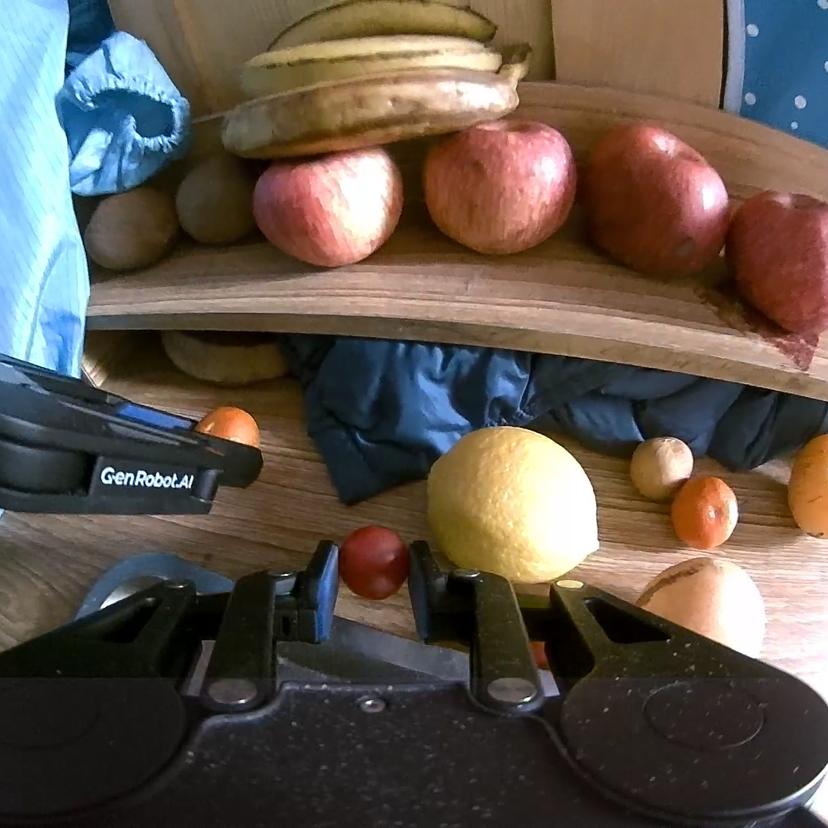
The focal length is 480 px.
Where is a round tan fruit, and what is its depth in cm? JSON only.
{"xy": [709, 596], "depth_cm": 11.4}
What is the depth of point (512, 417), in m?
0.205
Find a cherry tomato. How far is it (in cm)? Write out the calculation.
Pixel: (372, 556)
Opposite edges: (371, 599), (376, 525)
Apparent size = sqrt((376 - 371)^2 + (599 - 525)^2) = 74 px
Physical size ≈ 2.2 cm
Distance from the camera = focal length * physical size / apparent size = 480 * 2.2 / 74 = 14.3 cm
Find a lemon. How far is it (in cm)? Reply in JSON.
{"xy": [511, 501], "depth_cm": 14.6}
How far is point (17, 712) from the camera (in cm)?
4.1
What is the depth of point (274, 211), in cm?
17.7
